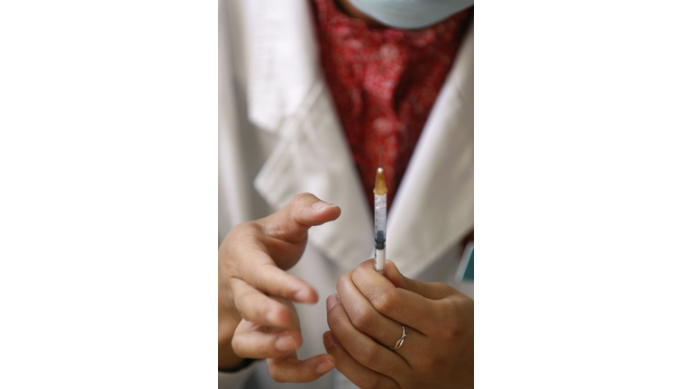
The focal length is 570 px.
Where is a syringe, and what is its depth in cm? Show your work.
Position in the image: (380, 220)
Edges: (379, 272), (380, 167)
Span in pixels = √((380 − 379)² + (272 − 167)²) = 105 px
Real span ≈ 6.8 cm
Depth = focal length × real span / span in pixels = 570 × 6.8 / 105 = 36.9 cm
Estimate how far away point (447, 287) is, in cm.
39.5
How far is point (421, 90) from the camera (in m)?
0.409
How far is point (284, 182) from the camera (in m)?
0.393
